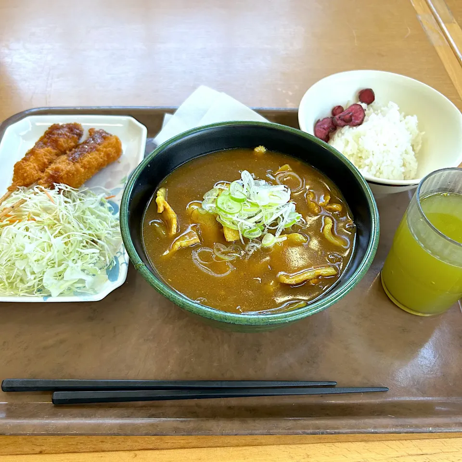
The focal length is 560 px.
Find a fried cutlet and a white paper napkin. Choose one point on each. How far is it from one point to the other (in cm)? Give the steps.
Fried cutlet: at (83, 160), depth: about 48.5 cm
White paper napkin: at (205, 113), depth: about 50.9 cm
Difference in the image plane: about 11.4 cm
Depth difference = 50.9 - 48.5 = 2.4 cm
Distance = sqrt(difference in the image plane^2 + depth difference^2) = sqrt(11.4^2 + 2.4^2) = 11.6 cm
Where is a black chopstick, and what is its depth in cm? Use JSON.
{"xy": [191, 393], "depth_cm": 36.3}
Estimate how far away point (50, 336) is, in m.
0.393
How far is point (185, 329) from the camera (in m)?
0.398
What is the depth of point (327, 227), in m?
0.395
